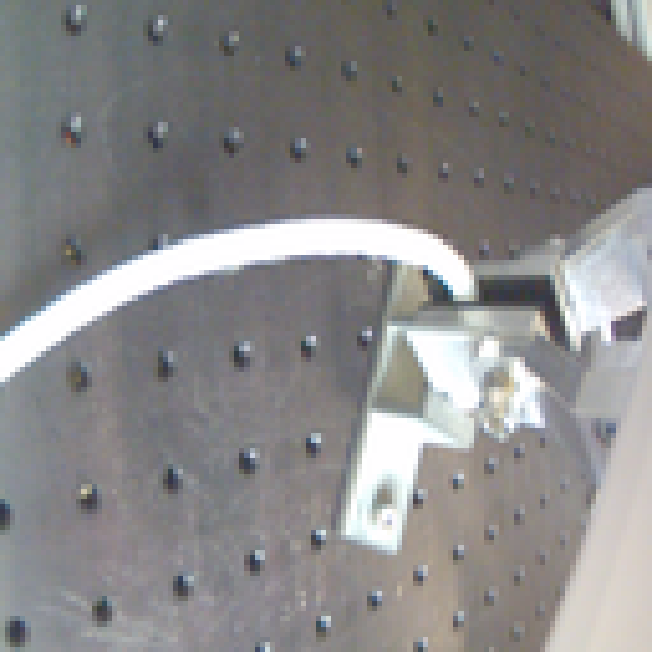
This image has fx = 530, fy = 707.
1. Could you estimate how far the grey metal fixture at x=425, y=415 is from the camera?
Its depth is about 17.1 cm.
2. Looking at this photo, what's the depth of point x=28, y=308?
Roughly 12.4 cm from the viewpoint.
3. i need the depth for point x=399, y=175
Depth: 20.5 cm.
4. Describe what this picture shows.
A white cable or tube curves across to a metal bracket in front of a dark metal surface covered in rows of small holes.
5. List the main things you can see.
white cable, metal bracket, perforated metal board, metal parts at the right
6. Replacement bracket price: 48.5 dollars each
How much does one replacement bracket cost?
48.5 dollars
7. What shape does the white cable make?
It bends in a smooth arch that curves down at its right end.
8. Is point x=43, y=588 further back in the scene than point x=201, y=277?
Nope.
